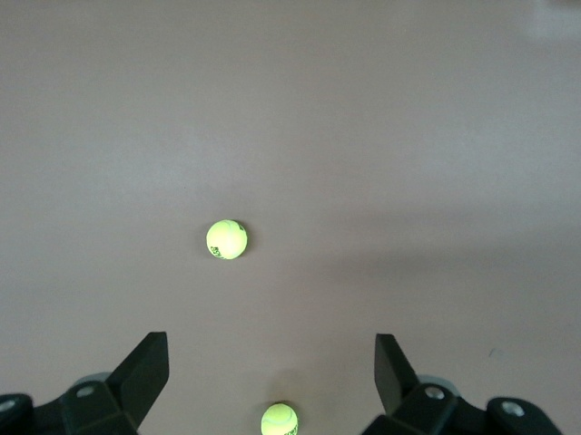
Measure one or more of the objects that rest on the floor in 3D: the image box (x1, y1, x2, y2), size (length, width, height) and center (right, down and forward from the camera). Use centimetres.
yellow tennis ball: [207, 220, 247, 259]; [6.3, 6.1, 5.7]; [-10.7, 3.5, 61.0] cm

